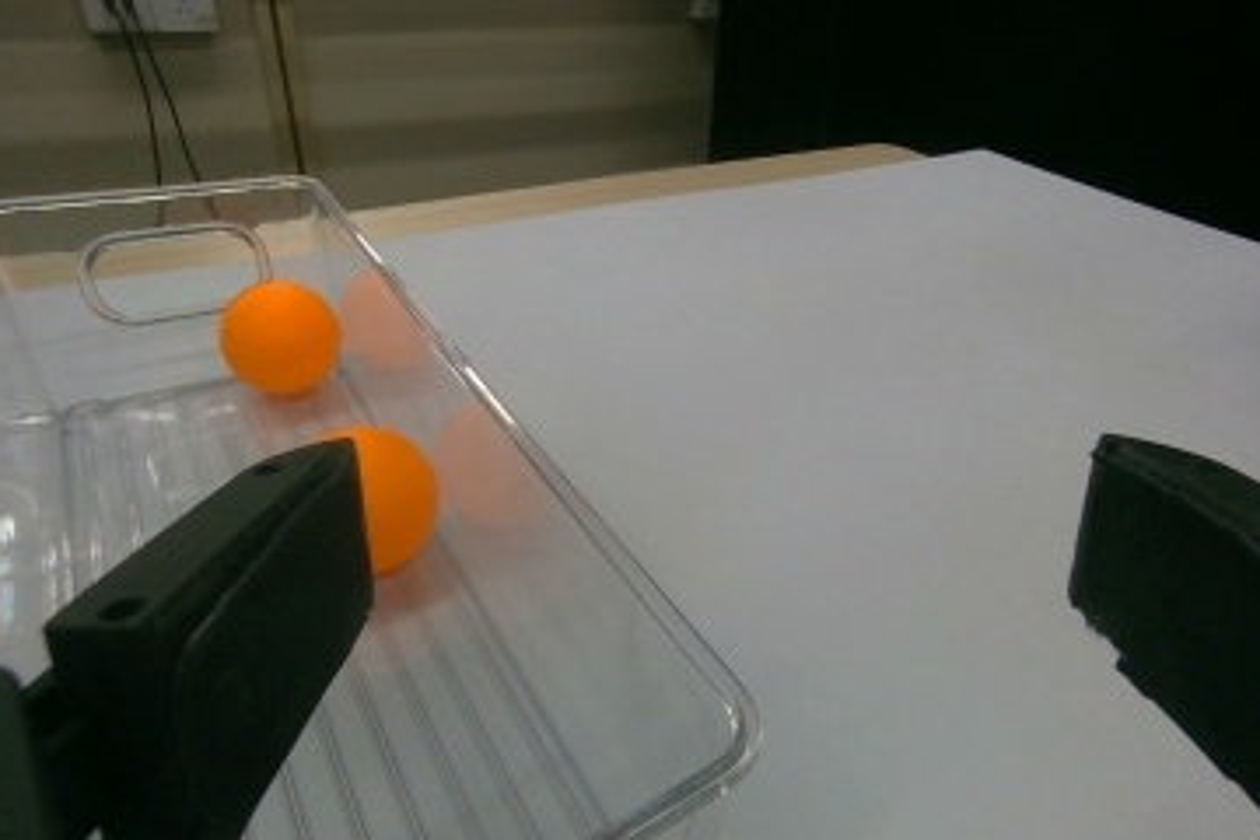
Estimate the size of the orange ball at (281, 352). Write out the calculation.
Actual size: about 3.9 cm
Opposite edges: (281, 281), (281, 393)
Size in pixels = 393 - 281 = 112 px
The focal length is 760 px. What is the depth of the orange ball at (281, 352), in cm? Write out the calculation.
Depth = focal length * actual size / size in pixels = 760 * 3.9 / 112 = 26.5 cm
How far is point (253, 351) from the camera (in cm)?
25.7
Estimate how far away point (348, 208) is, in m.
1.497
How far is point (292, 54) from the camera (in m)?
1.313
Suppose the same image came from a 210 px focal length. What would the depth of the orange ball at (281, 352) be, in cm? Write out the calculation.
Depth = focal length * actual size / size in pixels = 210 * 3.9 / 112 = 7.3 cm
